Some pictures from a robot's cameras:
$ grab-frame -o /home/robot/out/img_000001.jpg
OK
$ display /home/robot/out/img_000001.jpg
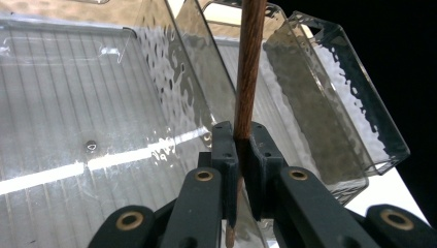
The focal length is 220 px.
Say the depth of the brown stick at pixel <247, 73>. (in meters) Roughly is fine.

About 0.08 meters

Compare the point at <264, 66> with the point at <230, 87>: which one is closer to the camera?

The point at <230, 87>

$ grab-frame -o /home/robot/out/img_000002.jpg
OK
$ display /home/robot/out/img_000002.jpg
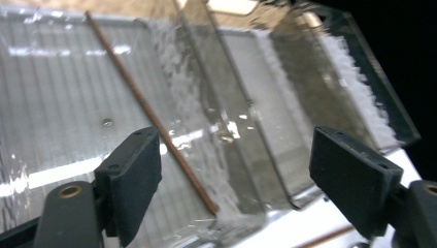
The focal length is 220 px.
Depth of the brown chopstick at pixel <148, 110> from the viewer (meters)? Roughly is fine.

About 0.23 meters

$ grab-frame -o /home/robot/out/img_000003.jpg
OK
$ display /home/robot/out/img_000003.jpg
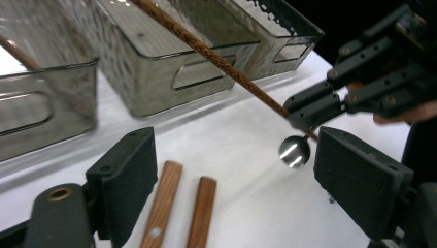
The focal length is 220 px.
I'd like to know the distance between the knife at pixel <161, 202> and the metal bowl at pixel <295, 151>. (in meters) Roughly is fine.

About 0.18 meters

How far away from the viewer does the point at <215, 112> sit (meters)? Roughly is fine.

About 0.27 meters

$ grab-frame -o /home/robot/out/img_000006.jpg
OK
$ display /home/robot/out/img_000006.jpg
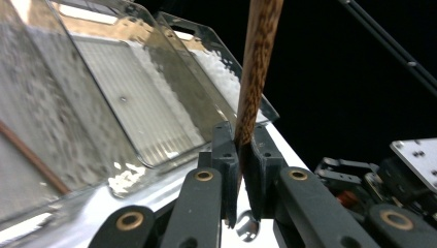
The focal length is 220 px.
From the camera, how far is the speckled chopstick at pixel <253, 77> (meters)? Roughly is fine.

About 0.07 meters

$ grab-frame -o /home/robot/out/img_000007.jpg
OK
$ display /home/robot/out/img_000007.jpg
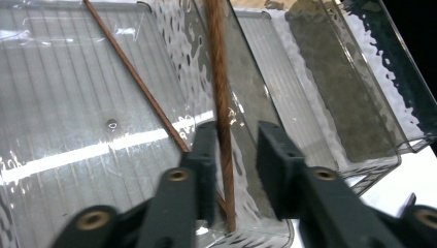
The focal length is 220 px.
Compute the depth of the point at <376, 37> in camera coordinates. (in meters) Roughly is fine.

About 0.39 meters

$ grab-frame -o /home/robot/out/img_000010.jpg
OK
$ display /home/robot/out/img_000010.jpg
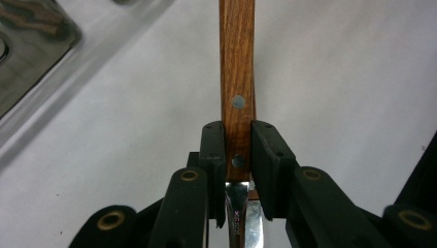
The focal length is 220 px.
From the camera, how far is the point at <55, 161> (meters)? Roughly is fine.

About 0.14 meters

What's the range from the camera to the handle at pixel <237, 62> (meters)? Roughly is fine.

About 0.08 meters

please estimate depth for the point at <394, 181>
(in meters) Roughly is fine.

About 0.15 meters

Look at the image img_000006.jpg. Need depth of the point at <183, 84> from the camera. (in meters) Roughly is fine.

About 0.35 meters

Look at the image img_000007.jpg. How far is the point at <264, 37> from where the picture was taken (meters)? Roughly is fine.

About 0.32 meters

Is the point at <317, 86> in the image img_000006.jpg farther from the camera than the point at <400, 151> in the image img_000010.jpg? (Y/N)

Y

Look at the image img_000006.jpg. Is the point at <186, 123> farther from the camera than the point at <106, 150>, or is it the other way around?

The point at <186, 123>

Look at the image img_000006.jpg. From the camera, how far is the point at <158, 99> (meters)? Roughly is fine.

About 0.37 meters

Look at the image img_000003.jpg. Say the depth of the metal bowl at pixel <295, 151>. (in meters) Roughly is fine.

About 0.28 meters

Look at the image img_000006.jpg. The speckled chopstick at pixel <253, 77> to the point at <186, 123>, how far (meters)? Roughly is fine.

About 0.29 meters

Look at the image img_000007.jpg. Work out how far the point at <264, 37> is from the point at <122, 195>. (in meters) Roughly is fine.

About 0.27 meters

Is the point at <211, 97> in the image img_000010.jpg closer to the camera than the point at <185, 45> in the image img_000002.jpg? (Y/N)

Y

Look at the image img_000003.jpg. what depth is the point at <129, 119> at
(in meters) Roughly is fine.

About 0.22 meters

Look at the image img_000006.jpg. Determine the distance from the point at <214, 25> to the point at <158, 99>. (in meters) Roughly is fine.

About 1.09 meters

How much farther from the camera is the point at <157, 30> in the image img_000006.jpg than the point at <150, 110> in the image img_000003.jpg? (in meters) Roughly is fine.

0.14 meters

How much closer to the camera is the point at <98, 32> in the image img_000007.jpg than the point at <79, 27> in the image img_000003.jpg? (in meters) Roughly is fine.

0.04 meters

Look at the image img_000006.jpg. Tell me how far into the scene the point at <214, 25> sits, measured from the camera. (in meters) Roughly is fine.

About 1.31 meters

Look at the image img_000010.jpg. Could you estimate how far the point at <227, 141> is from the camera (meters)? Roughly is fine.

About 0.09 meters

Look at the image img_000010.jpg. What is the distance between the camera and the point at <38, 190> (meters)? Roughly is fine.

About 0.14 meters

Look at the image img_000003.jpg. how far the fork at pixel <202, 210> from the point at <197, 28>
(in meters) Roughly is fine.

About 0.26 meters

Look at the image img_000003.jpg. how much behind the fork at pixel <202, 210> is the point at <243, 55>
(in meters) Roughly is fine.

About 0.08 meters

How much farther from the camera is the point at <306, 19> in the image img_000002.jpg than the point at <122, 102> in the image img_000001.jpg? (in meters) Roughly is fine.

0.12 meters

